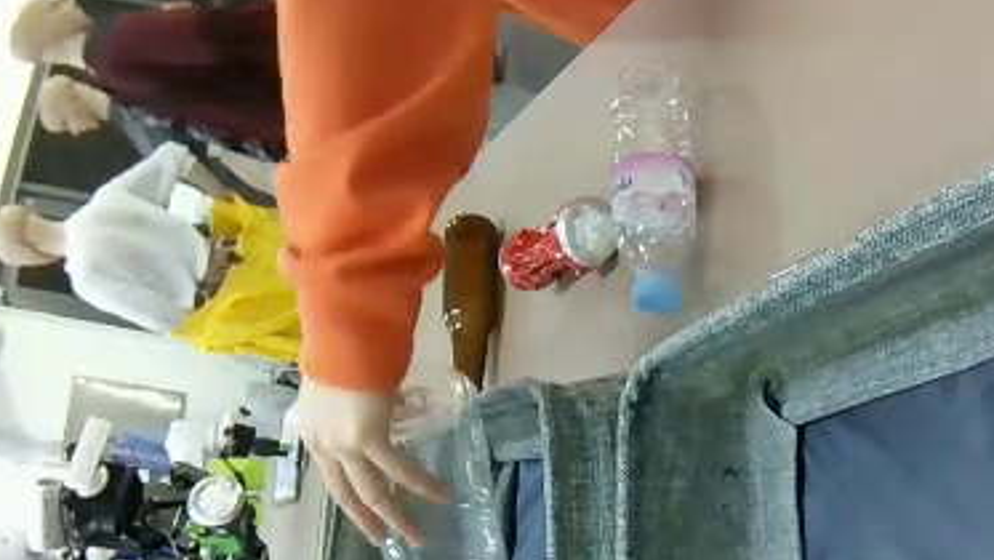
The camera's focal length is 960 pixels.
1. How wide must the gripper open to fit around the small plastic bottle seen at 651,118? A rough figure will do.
Around 5 cm
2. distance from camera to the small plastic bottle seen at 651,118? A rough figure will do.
Around 62 cm
